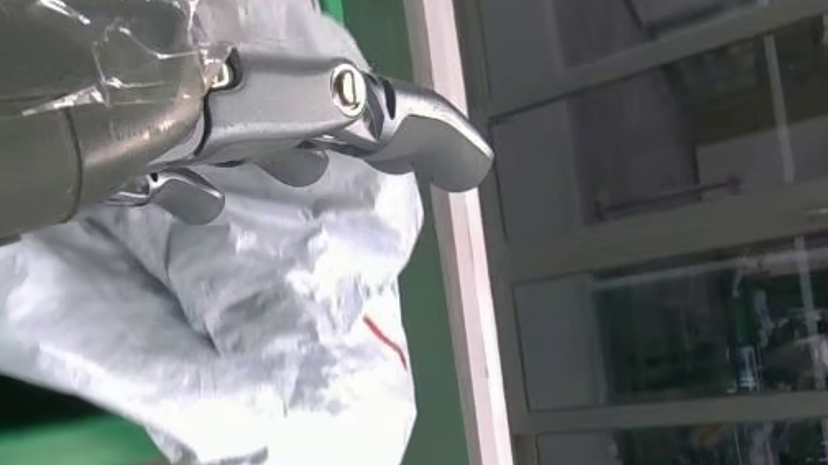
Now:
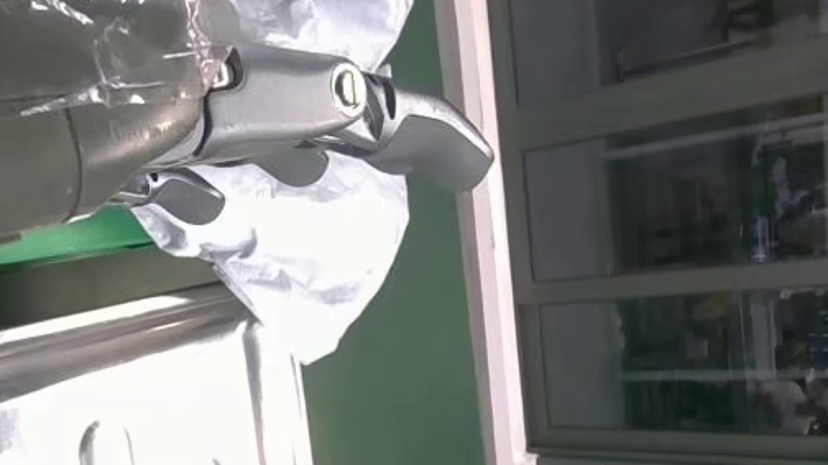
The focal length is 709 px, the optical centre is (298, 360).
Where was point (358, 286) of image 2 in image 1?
out of view
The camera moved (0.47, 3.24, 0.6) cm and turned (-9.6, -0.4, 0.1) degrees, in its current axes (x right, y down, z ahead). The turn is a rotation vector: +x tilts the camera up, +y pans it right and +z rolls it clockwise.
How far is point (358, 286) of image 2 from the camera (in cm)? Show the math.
In image 1: out of view, so can't triangulate
Depth ~ 27.0 cm
